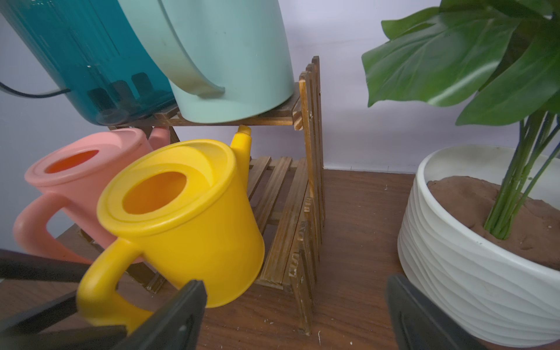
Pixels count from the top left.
> How distant is the mint green plastic watering can at (216, 44) from the gripper fingertips? Use a full sentence.
Right now, the mint green plastic watering can at (216, 44) is 15.8 centimeters from the gripper tips.
> How distant is the pink watering can at (73, 174) from the gripper fingertips? Use a full sentence.
Right now, the pink watering can at (73, 174) is 21.4 centimeters from the gripper tips.
